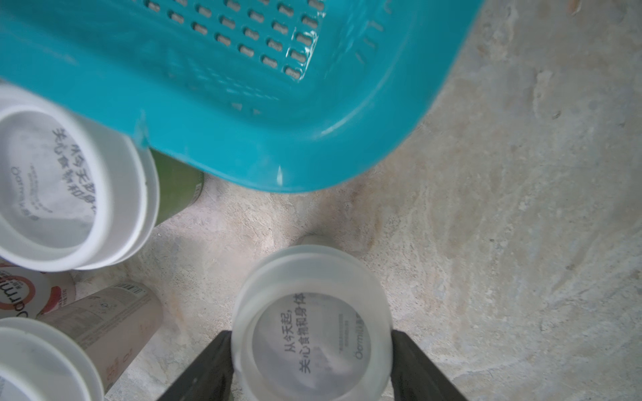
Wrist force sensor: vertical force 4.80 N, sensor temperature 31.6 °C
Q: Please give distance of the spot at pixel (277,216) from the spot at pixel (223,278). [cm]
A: ~6.3 cm
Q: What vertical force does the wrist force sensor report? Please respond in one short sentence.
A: The wrist force sensor reports a vertical force of 4.80 N.
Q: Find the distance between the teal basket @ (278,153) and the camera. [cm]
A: ~4.6 cm
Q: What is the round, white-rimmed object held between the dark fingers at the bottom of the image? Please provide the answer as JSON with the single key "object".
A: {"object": "lidded container"}
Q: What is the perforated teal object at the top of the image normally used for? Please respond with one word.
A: Storage
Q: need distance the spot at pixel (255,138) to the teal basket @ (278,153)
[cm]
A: ~0.5 cm
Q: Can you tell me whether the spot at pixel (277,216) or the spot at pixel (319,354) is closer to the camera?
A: The spot at pixel (319,354)
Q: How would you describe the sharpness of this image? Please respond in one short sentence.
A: The image is somewhat soft and slightly blurred.
